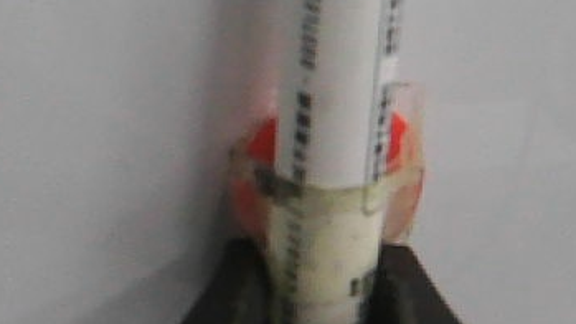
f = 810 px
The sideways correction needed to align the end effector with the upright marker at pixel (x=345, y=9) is 3 mm to the right.
